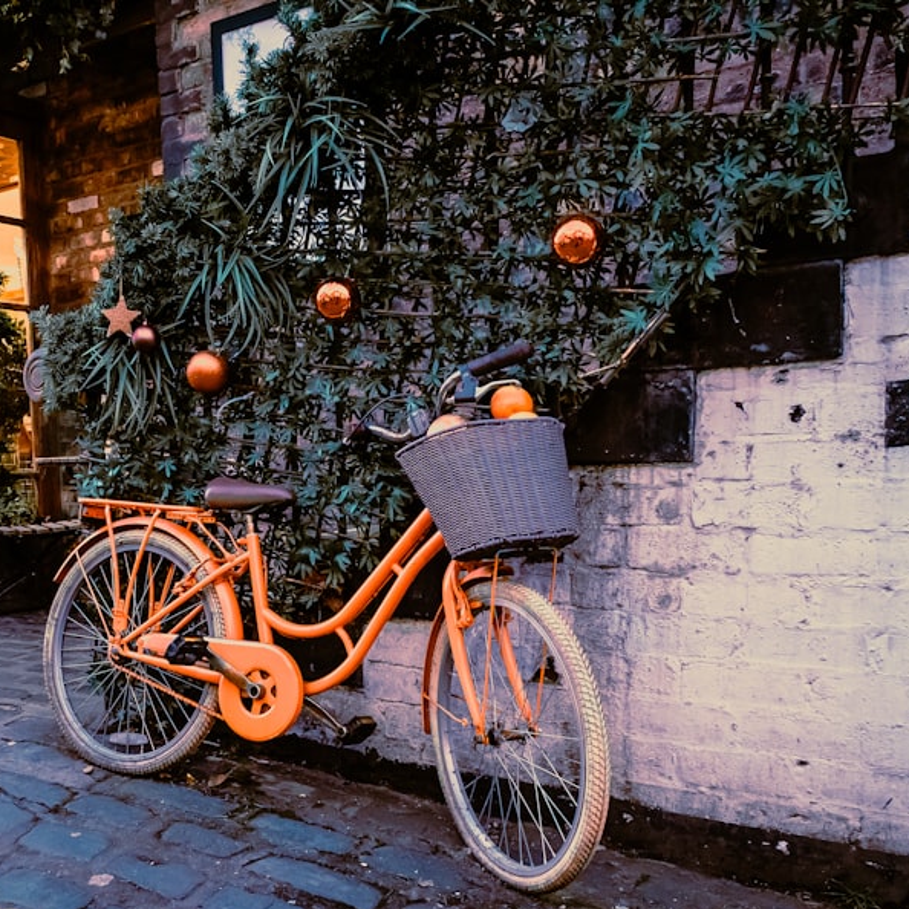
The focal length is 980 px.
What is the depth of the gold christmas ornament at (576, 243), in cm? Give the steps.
Edge pixels: (577, 214), (577, 266)
True size ≈ 13.9 cm
Size in pixels = 266 − 214 = 52 px
Distance from the camera = focal length × true size / size in pixels = 980 × 13.9 / 52 = 262.0 cm
